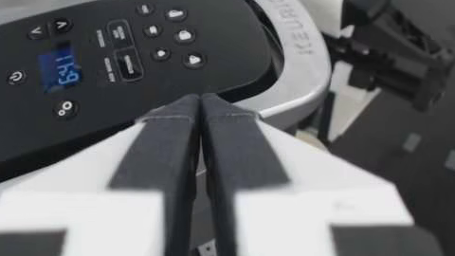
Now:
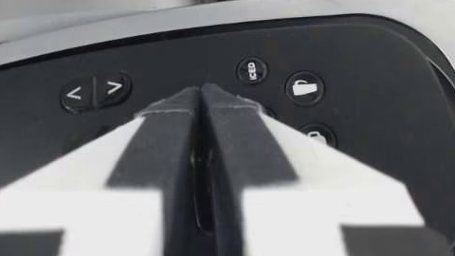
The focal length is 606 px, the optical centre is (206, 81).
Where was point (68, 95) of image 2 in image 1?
[33, 32]
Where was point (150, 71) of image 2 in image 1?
[83, 16]
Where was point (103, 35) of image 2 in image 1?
[50, 7]
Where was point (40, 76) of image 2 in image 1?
[11, 29]
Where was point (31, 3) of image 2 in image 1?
out of view
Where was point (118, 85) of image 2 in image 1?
[64, 23]
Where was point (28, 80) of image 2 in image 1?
[3, 32]
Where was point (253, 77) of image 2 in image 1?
[146, 11]
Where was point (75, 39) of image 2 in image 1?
[31, 11]
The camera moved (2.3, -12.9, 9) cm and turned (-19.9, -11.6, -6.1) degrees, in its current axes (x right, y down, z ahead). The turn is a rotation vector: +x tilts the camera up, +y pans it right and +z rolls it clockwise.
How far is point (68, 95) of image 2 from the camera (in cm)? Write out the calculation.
In image 1: (33, 32)
Lens distortion: small
With the camera's turn undone = (33, 32) rotated by (19.9, 11.6, 6.1) degrees = (169, -203)
Disparity in y = -203 − 95 = -298 px
Pixels from centre = -203 − 81 = -284 px
Depth = (focal length × move down − pixels from centre × move ahead) ÷ disparity = (606 × (-12.9) − (-284) × 9) ÷ (-298) = (-7817.4 − (-2556)) ÷ (-298) = -5261.4 ÷ (-298) = 17.7 cm
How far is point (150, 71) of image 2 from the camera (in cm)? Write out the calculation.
In image 1: (83, 16)
Lens distortion: small
With the camera's turn undone = (83, 16) rotated by (19.9, 11.6, 6.1) degrees = (222, -219)
Disparity in y = -219 − 71 = -290 px
Pixels from centre = -219 − 81 = -300 px
Depth = (focal length × move down − pixels from centre × move ahead) ÷ disparity = (606 × (-12.9) − (-300) × 9) ÷ (-290) = (-7817.4 − (-2700)) ÷ (-290) = -5117.4 ÷ (-290) = 17.6 cm
